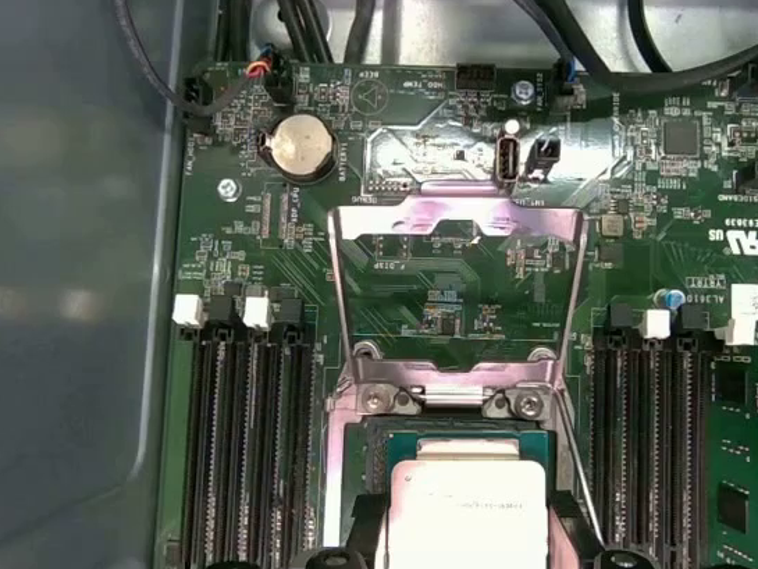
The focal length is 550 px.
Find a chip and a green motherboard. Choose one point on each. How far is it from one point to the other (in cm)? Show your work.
Chip: at (733, 502), depth: about 15.2 cm
Green motherboard: at (726, 408), depth: about 15.7 cm
Difference in the image plane: about 2.5 cm
Depth difference = 15.7 - 15.2 = 0.5 cm
Total distance = sqrt(difference in the image plane^2 + depth difference^2) = sqrt(2.5^2 + 0.5^2) = 2.5 cm
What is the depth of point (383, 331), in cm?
17.4
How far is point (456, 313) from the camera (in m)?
0.175
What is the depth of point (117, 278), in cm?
15.1
